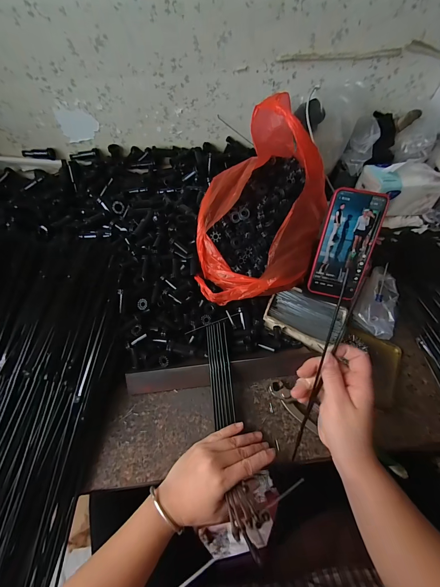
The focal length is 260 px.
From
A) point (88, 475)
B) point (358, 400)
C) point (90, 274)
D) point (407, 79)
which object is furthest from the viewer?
point (407, 79)

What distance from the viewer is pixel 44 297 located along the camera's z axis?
1.271ft

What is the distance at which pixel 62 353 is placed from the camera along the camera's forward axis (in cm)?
36.1

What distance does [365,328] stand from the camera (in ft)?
1.480

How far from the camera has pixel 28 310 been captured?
1.235 feet

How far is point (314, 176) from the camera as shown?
0.408 m

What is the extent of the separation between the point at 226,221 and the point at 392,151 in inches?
18.65

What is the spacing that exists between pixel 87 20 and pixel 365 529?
815mm

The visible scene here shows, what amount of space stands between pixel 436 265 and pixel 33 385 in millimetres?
714

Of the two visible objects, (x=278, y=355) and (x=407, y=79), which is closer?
(x=278, y=355)

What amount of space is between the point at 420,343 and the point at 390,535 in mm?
296

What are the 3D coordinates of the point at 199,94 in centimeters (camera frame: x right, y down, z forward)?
(-4.3, -41.8, 55.0)

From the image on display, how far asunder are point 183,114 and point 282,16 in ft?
0.798

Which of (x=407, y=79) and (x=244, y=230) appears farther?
(x=407, y=79)

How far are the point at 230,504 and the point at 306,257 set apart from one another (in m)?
0.347

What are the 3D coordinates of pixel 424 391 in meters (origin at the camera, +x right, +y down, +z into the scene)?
(0.321, 0.154, 0.410)

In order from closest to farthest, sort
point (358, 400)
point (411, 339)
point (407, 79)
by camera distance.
point (358, 400) → point (411, 339) → point (407, 79)

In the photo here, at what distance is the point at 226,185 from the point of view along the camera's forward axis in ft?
1.511

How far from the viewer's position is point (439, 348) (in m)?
0.424

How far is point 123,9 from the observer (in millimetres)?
433

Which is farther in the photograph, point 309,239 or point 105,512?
point 105,512

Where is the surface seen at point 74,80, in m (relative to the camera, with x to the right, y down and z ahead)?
(-0.278, -0.409, 0.501)

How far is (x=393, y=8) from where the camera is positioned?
480 millimetres
